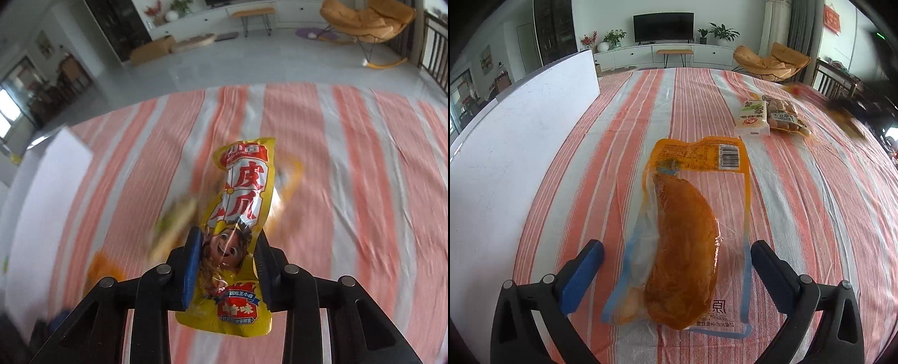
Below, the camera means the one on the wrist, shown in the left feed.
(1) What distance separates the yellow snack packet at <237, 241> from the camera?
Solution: ~0.111 m
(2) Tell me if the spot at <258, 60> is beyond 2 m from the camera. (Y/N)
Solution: N
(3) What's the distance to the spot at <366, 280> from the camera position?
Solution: ~0.123 m
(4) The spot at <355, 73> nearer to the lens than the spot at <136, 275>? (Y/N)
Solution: N
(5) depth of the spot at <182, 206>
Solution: ~0.218 m
